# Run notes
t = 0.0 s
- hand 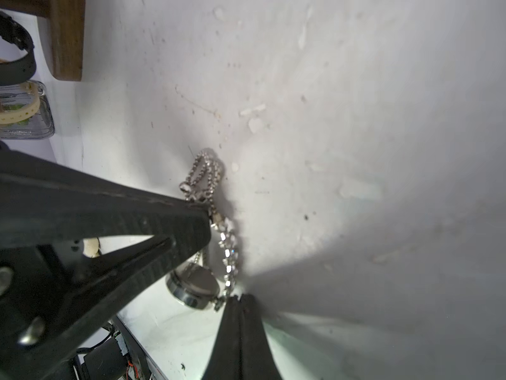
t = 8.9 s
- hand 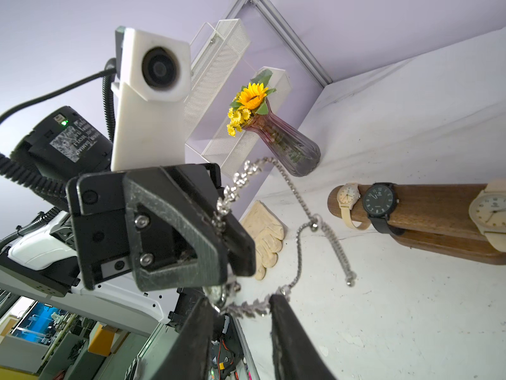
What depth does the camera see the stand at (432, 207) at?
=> Approximately 24.5 cm.
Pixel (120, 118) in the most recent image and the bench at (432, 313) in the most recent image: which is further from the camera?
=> That's the bench at (432, 313) in the most recent image.
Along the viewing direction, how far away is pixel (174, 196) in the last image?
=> Looks like 10.4 cm.
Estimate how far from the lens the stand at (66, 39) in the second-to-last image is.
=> 15.5 cm.
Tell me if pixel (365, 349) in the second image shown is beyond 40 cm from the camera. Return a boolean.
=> False
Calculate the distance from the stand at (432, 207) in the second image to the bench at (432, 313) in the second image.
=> approx 12.0 cm
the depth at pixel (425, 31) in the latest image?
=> About 48.4 cm from the camera.
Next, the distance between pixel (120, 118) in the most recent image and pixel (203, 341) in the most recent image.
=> About 11.7 cm apart.
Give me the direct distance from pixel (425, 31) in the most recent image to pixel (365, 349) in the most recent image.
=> roughly 59.5 cm
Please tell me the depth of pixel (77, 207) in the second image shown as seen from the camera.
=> Roughly 11.4 cm.
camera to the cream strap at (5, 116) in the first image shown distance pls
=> 17.4 cm or so.
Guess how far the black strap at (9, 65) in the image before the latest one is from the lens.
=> The black strap at (9, 65) in the image before the latest one sits about 14.6 cm away.
